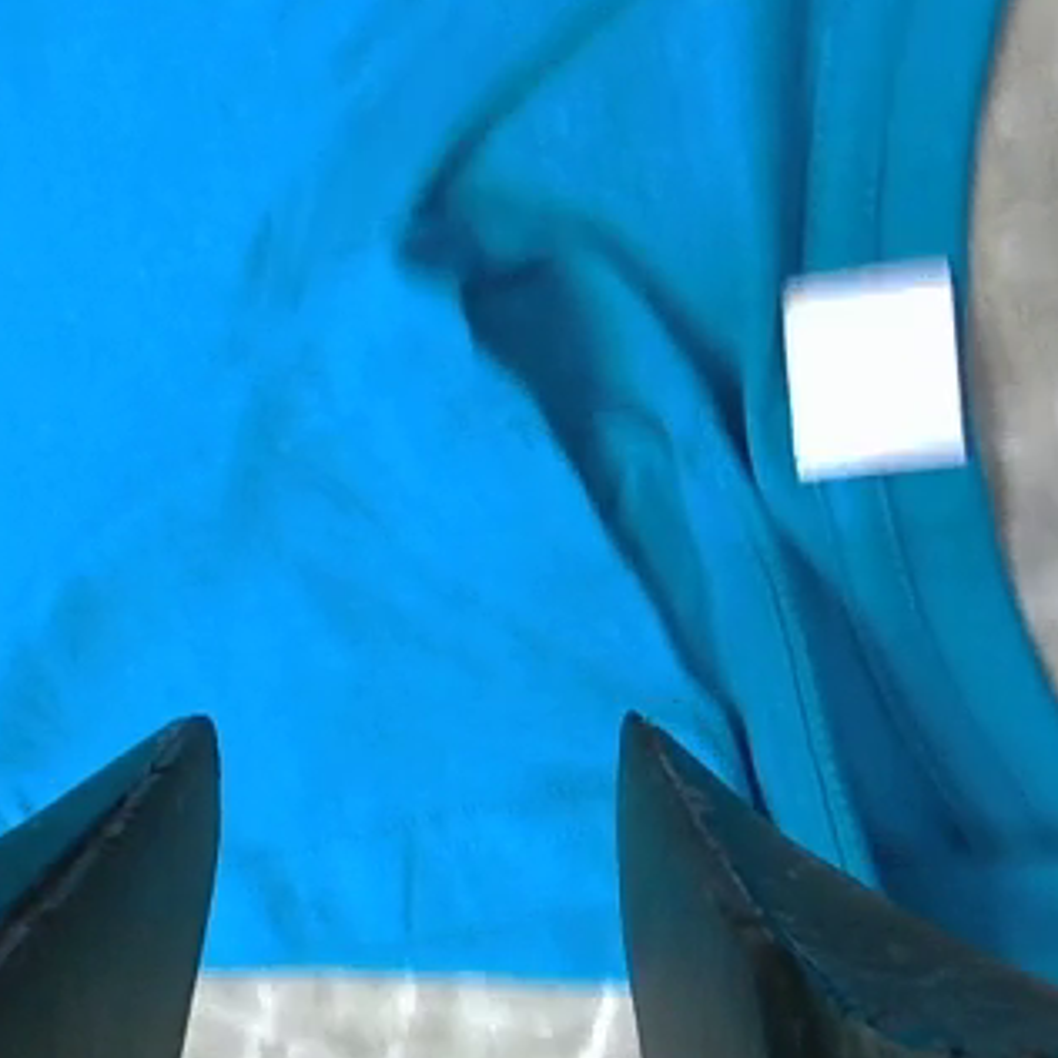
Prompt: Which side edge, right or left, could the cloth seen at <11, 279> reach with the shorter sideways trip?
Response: left

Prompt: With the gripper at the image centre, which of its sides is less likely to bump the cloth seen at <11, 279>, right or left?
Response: right

